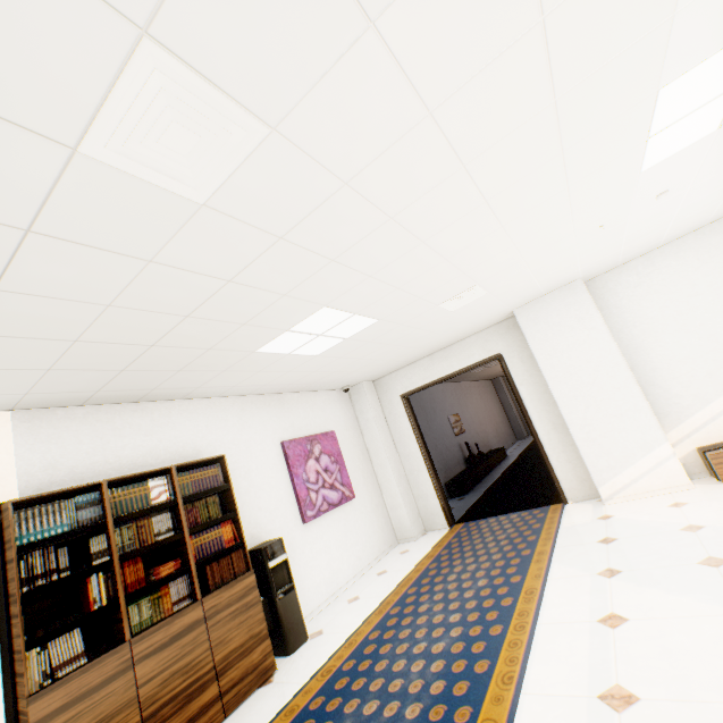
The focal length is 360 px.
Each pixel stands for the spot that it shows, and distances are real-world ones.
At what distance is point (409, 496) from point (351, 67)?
21.7 feet

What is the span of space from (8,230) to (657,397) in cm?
662

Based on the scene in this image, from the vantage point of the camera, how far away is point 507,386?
695 inches

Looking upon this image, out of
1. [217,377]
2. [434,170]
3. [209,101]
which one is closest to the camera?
[209,101]

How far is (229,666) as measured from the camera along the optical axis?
3.26 meters

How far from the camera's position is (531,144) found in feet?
6.81

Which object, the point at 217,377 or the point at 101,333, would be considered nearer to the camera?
the point at 101,333

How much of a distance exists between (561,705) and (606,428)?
12.4ft

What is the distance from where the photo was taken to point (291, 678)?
3377 millimetres

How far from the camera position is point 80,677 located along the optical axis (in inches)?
98.9

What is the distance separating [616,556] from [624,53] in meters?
3.97

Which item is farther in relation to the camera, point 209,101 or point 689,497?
point 689,497

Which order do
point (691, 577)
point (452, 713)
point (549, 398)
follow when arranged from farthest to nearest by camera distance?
point (549, 398) > point (691, 577) > point (452, 713)

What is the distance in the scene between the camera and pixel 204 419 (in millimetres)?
4540

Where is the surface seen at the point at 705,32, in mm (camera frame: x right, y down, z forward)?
(1635, -1564, 1720)

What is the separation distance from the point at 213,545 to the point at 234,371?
1.79m

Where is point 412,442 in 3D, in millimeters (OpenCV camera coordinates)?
(980, 1541, 6946)

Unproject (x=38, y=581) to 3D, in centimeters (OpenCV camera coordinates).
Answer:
(-231, 158, 261)

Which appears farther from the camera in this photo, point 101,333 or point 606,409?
point 606,409

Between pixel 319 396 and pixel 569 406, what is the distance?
3.96 m

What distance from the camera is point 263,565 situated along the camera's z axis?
404 centimetres

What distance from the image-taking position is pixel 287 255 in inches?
91.2

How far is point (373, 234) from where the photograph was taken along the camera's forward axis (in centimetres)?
241
